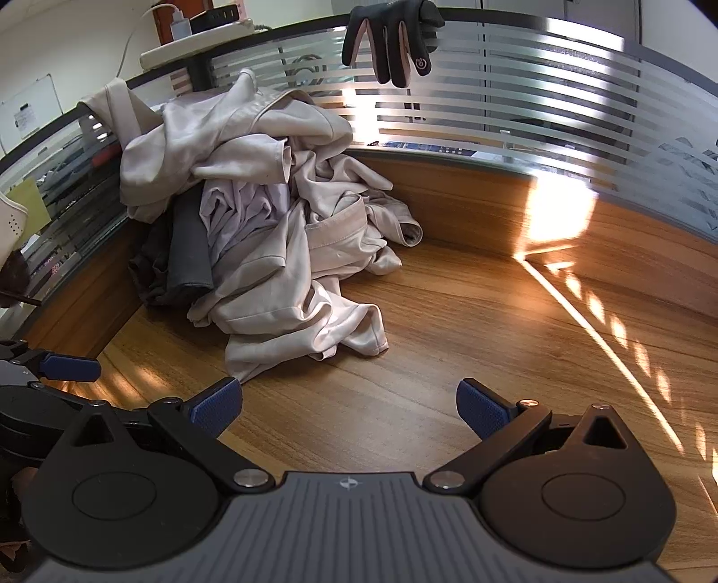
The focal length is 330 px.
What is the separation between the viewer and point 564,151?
34.3cm

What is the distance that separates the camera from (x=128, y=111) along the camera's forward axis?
1.280ft

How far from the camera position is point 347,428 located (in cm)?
33.7

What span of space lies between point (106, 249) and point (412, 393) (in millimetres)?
506

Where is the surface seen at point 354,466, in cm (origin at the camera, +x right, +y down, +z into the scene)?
(0.6, 16.8, 30.7)

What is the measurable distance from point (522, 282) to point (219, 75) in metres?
0.601

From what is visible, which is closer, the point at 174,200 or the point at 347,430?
the point at 347,430

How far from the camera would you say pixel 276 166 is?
0.361 m

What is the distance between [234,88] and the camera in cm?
40.6

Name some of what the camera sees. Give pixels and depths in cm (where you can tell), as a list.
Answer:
- black glove (391, 45): 31.6 cm
- striped glass partition (539, 103)
- lilac shirt (242, 211): 41.6 cm

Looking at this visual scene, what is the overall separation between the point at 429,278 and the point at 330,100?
0.307 m

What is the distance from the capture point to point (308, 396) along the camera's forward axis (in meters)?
0.371

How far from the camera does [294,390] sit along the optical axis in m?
0.378

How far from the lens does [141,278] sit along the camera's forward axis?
0.469m

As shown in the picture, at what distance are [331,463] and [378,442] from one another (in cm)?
5.3

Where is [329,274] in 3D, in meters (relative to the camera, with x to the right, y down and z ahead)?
(-0.027, -0.032, 0.462)
